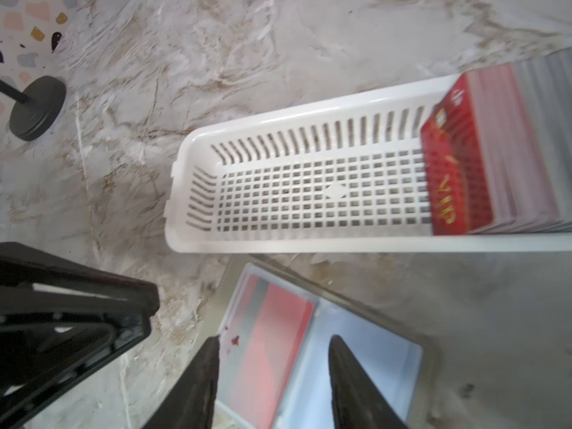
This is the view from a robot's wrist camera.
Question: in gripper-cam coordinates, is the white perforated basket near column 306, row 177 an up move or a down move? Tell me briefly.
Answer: Up, in the camera frame.

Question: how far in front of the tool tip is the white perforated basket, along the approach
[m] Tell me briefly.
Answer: Looks like 0.140 m.

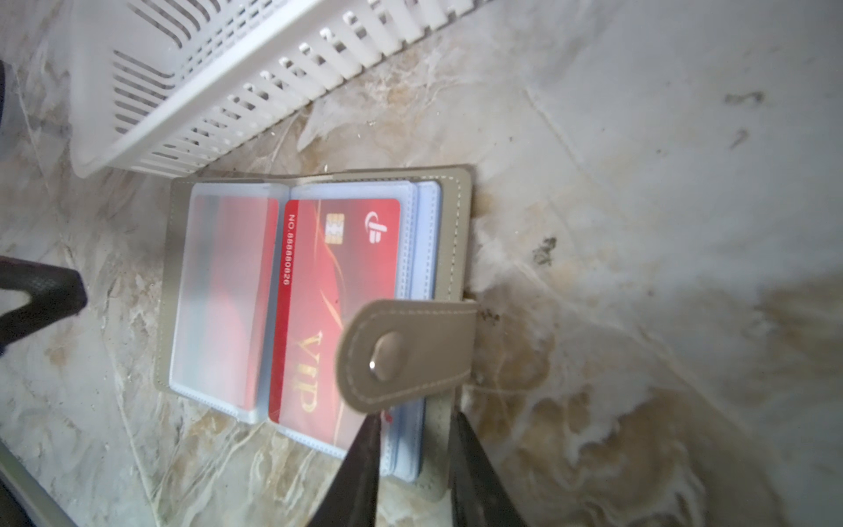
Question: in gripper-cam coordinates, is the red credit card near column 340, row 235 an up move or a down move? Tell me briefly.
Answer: Up, in the camera frame.

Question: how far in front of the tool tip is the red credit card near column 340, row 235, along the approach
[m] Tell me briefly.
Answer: Looks like 0.040 m.

